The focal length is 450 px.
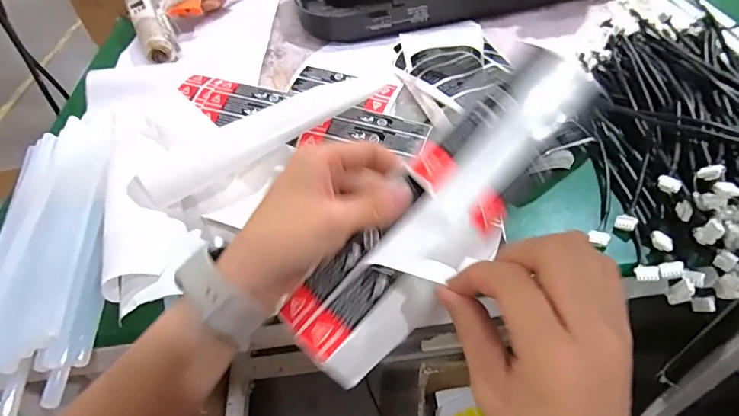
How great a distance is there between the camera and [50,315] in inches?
12.91

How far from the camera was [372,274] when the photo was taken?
27.0 centimetres

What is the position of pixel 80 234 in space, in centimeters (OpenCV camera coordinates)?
(-24.8, 2.3, 38.4)

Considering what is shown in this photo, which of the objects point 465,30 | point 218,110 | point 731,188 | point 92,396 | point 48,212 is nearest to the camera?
point 92,396

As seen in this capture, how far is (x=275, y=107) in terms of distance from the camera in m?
0.448

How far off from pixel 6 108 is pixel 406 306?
2.621m

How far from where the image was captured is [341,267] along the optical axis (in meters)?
0.273

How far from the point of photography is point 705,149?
0.356m

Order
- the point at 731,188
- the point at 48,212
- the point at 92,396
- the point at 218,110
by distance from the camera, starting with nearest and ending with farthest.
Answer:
1. the point at 92,396
2. the point at 731,188
3. the point at 48,212
4. the point at 218,110

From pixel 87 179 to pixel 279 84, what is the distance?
9.11 inches

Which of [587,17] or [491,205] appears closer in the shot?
[491,205]

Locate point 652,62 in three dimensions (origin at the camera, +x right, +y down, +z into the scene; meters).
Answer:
(0.271, -0.139, 0.428)

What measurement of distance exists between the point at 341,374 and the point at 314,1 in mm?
592

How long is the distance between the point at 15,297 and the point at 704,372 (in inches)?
29.42

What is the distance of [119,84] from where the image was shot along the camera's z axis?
53.8 centimetres

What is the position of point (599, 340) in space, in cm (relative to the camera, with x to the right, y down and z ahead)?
(9.4, 5.5, 18.4)

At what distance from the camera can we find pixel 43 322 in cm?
32.5

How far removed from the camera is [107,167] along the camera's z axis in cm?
43.4

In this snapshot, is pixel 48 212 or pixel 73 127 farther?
pixel 73 127

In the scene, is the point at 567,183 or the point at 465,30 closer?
the point at 567,183

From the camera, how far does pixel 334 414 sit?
1004 millimetres

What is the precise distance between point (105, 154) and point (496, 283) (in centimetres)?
41.1
